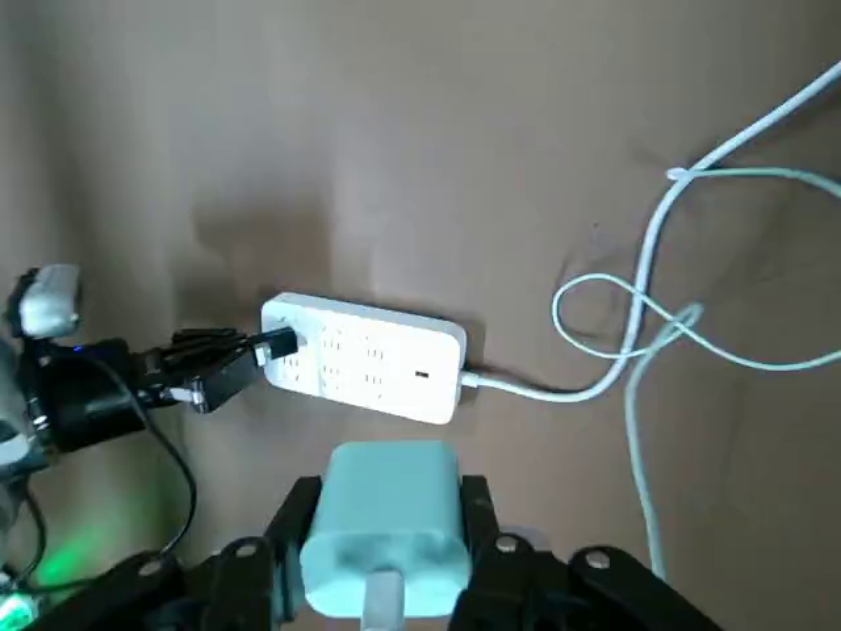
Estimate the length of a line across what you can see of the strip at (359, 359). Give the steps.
True span ≈ 9.1 cm
Endpoints: (351, 403), (369, 306)
Apparent span = √((369 − 351)² + (403 − 306)²) = 99 px
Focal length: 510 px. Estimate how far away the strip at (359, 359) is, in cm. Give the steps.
Distance from the camera = focal length × true span / apparent span = 510 × 9.1 / 99 = 46.9 cm
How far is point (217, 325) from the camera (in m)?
0.505
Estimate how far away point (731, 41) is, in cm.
31.8
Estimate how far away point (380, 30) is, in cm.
37.1
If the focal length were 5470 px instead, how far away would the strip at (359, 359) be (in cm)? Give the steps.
Distance from the camera = focal length × true span / apparent span = 5470 × 9.1 / 99 = 502.8 cm
